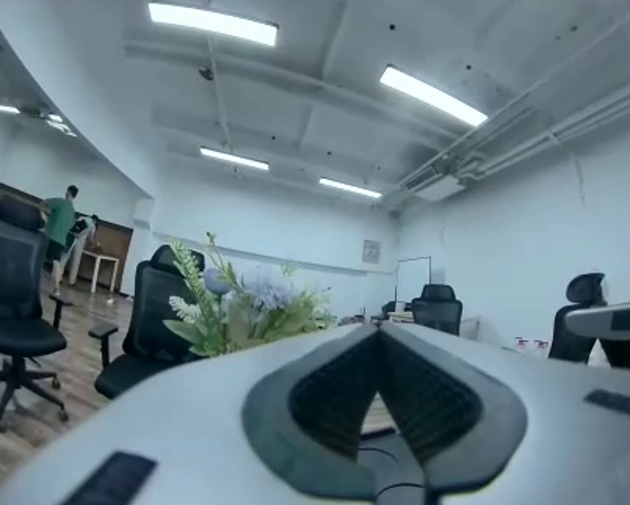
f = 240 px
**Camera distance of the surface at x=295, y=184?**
497.5 centimetres.

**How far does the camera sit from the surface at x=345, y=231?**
544.1 centimetres.

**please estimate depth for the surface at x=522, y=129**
217.5 centimetres.

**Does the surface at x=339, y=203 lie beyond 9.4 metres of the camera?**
No.

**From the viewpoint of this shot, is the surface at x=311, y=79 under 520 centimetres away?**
Yes.

